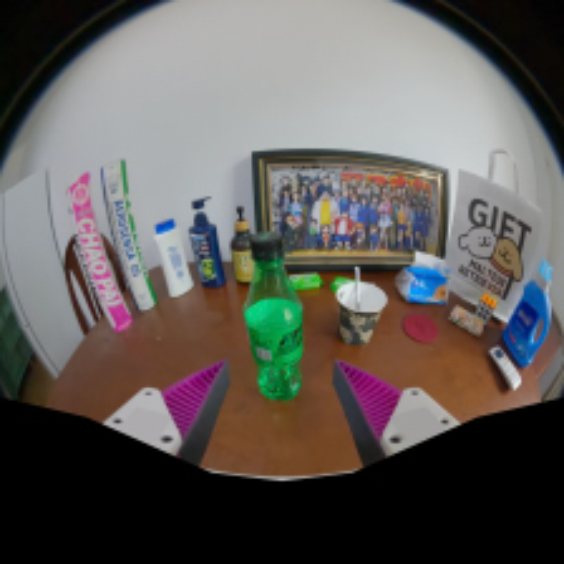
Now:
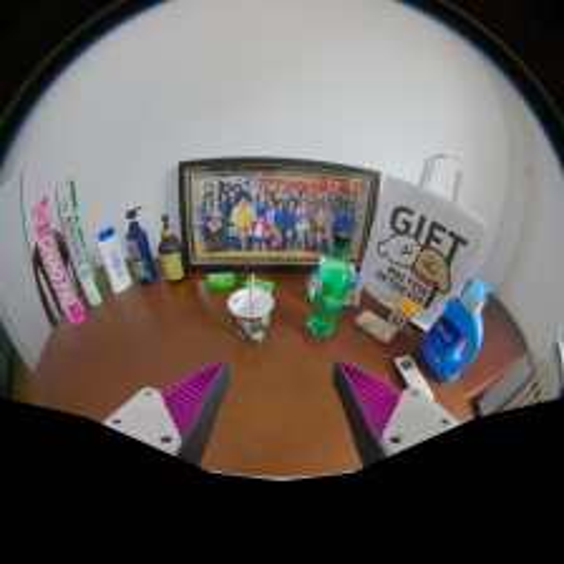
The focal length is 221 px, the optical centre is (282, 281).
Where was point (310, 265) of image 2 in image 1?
[394, 265]
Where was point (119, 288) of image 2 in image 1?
[178, 290]
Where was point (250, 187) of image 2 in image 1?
[331, 181]
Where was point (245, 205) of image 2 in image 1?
[327, 200]
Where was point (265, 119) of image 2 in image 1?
[337, 114]
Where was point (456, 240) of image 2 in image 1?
[524, 228]
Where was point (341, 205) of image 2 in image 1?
[418, 202]
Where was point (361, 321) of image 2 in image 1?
[455, 316]
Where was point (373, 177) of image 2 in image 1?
[443, 174]
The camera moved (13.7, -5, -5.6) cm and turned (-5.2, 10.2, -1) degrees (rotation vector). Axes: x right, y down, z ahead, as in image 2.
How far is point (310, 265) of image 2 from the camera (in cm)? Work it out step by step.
Match in image 1: (394, 265)
Lens distortion: too large to triangulate
Depth by eye: about 71.4 cm
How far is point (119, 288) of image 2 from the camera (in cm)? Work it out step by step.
Match in image 1: (178, 290)
Lens distortion: too large to triangulate
Depth by eye: about 55.9 cm
